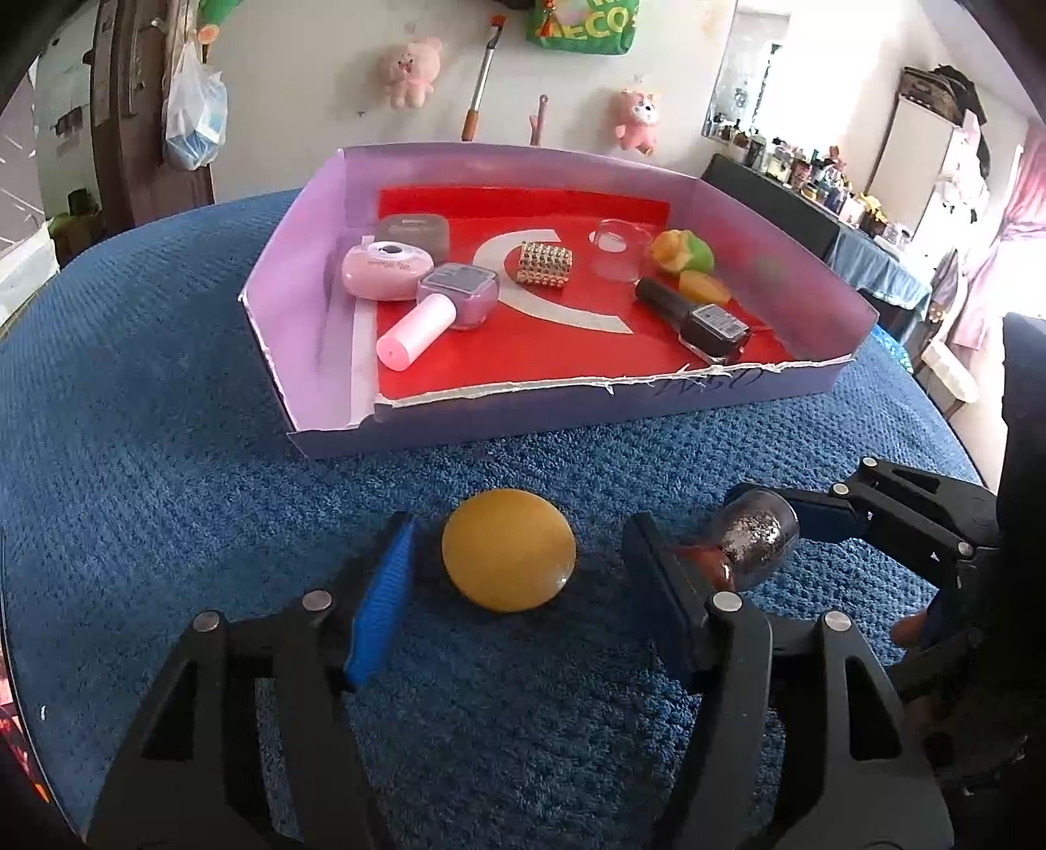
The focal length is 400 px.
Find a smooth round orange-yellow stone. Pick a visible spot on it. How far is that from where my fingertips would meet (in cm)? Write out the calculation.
Where the fingertips would meet: at (518, 524), depth ≈ 13.1 cm
Smooth round orange-yellow stone: at (508, 549), depth ≈ 10.3 cm
Forward = object depth - fingertip depth = 10.3 - 13.1 = -2.8 cm
Right of the fingertips ≈ -0.3 cm
Down from the fingertips ≈ 0.0 cm
Total distance = sqrt(forward^2 + right^2 + down^2) = sqrt((-2.8)^2 + (-0.3)^2 + 0.0^2) = 2.8 cm
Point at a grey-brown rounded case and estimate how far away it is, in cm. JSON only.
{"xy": [411, 233], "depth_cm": 22.7}
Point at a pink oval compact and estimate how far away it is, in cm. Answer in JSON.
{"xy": [386, 268], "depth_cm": 18.7}
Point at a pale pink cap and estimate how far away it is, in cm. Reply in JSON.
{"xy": [438, 306], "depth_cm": 17.5}
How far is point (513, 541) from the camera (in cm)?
10.4
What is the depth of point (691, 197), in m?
0.310
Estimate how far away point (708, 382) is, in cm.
14.8
